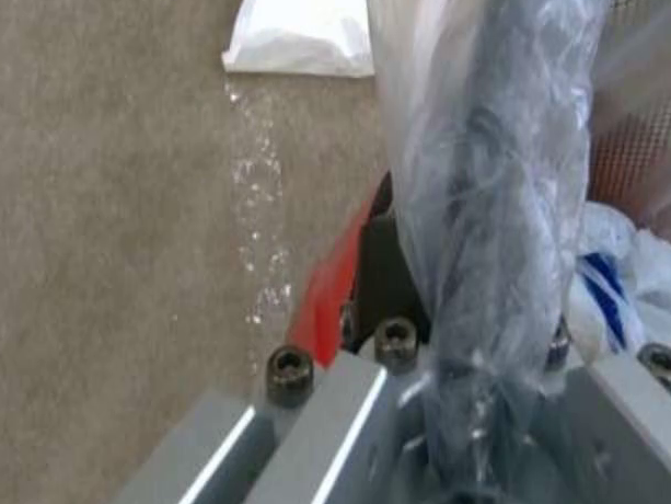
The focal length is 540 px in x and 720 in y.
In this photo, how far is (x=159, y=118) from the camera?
49.2cm

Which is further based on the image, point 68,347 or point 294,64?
point 294,64

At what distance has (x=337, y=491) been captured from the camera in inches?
2.96

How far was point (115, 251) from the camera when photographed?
0.47 metres

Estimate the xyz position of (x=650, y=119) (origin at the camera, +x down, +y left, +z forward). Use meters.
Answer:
(-0.039, -0.125, 0.200)

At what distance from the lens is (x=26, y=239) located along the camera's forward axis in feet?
1.50

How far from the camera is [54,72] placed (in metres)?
0.48

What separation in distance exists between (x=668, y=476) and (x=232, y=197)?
448 mm

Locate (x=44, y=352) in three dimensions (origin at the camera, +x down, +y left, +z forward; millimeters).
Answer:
(58, 226, 444)

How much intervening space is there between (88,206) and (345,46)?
0.25 meters

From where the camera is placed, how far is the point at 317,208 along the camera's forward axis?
1.659 feet

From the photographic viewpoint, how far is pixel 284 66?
1.670 ft

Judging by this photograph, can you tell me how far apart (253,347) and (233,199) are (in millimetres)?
100

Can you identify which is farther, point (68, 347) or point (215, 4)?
point (215, 4)

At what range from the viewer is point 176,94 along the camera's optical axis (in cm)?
49.8

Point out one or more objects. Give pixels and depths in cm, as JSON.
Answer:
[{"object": "crumpled white tissue", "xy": [302, 3], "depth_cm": 48.7}]

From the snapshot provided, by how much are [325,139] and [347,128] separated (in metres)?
0.02
